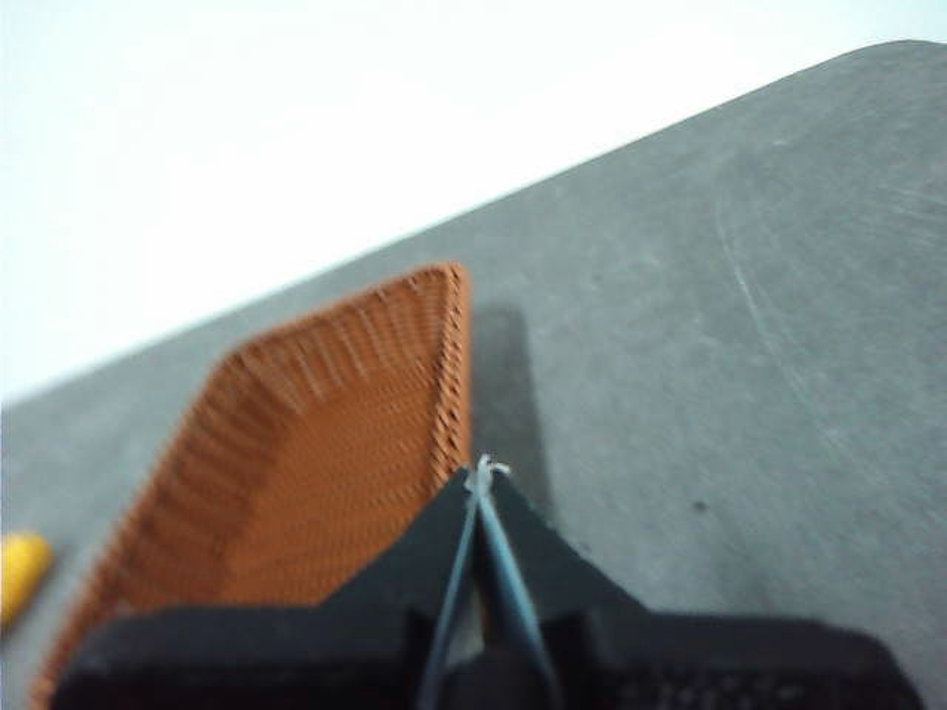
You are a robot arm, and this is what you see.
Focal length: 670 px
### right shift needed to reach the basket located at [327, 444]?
No.

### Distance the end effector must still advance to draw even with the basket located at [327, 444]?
In the gripper's forward direction, the gap from the tips to the basket located at [327, 444] measures 0.265 metres.

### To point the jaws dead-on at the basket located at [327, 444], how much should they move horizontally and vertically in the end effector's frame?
The sideways and vertical offset from the gripper's axis to the basket located at [327, 444] is 0.101 metres to the left and 0.139 metres down.

